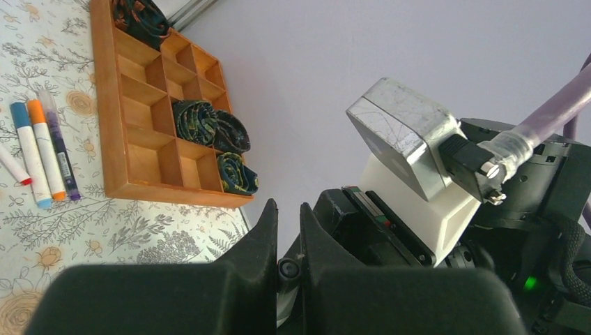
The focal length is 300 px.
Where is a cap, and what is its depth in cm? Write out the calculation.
Pixel: (21, 120)
Edge pixels: (17, 102), (23, 126)
Size in pixels = sqrt((23 - 17)^2 + (126 - 102)^2) = 25 px
Actual size: about 2.8 cm
Distance from the camera = focal length * actual size / size in pixels = 300 * 2.8 / 25 = 33.6 cm
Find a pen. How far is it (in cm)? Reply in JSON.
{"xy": [48, 104], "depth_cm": 35.6}
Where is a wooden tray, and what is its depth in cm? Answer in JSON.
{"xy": [159, 167], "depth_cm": 47.0}
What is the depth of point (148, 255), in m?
0.402
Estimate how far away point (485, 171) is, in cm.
9.8
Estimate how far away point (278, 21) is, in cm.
63.7
